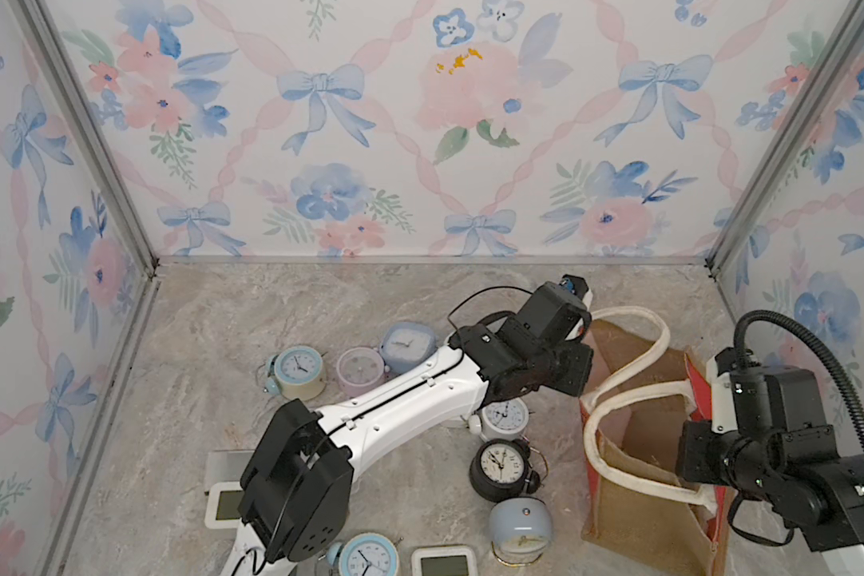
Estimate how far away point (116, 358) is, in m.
1.138
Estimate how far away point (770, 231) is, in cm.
111.0
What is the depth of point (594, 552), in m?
0.873
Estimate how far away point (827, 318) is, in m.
0.966
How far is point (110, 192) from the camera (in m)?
1.093
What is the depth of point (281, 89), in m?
0.989
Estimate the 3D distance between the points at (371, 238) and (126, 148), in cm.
48.2
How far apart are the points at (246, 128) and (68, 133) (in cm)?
28.8
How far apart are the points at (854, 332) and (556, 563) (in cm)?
57.0
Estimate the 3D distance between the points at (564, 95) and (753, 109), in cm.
32.5
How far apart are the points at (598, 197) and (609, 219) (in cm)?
6.8
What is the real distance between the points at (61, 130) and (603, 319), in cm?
90.7
